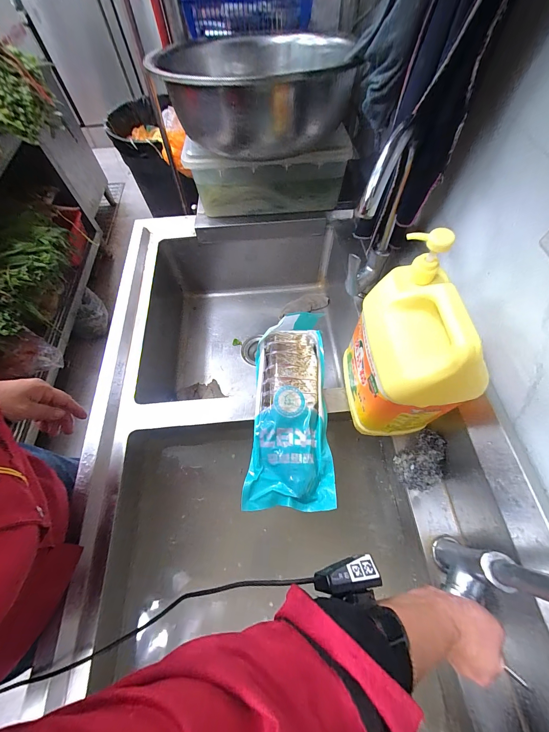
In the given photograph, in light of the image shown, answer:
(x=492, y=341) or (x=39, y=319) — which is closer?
(x=492, y=341)

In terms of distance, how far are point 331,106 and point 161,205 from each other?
3.755 ft

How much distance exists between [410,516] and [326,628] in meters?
0.387

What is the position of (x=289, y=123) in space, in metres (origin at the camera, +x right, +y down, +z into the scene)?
(0.031, -0.490, 0.558)

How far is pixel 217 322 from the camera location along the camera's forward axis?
3.203ft

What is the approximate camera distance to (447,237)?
0.324m

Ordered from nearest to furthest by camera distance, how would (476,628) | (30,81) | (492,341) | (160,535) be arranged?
(476,628), (492,341), (160,535), (30,81)

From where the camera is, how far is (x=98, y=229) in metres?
1.804

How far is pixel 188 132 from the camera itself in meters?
0.616

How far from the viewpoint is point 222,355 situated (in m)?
0.913

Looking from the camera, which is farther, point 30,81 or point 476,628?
point 30,81

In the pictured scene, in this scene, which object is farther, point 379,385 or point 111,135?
point 111,135

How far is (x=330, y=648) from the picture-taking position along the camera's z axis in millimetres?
220

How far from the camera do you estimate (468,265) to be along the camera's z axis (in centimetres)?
45.3

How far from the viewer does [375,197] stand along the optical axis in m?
0.375

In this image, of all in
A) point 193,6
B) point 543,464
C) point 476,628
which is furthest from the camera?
point 193,6

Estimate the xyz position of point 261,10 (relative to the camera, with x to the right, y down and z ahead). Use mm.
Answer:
(-30, -831, 646)

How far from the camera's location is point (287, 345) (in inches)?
22.99

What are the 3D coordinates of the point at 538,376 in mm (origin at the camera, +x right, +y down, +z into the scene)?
(337, 13, 352)

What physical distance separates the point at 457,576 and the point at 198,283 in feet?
3.201

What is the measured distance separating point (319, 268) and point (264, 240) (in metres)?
0.216

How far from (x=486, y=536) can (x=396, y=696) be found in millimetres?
333

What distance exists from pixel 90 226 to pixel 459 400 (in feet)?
7.088
